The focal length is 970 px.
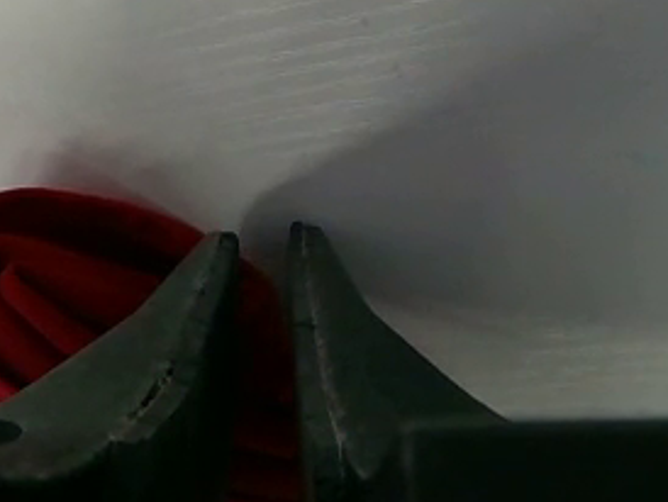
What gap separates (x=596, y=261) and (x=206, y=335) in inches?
2.28

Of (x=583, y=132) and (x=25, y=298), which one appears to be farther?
(x=25, y=298)

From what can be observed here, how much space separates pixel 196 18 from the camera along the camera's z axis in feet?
0.431

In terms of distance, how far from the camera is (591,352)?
0.475ft

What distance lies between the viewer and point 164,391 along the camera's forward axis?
0.087 meters

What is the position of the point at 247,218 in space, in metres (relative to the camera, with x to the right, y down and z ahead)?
(-0.014, -0.005, 0.153)

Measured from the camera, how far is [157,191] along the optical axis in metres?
0.156

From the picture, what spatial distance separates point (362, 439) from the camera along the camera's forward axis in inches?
2.92

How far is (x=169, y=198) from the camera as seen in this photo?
15.6cm

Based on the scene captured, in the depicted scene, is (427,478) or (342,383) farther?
(342,383)

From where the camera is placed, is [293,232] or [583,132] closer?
[583,132]

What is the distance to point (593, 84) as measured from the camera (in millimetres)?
117

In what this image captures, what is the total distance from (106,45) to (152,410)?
0.247 ft

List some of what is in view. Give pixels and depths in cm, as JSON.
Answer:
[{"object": "cloth", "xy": [13, 279], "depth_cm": 15.1}]

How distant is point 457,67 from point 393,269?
3.8cm

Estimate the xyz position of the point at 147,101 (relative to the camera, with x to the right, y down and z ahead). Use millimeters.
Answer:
(-28, -23, 145)

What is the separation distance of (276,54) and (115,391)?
60 millimetres

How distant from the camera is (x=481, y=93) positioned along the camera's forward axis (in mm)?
123
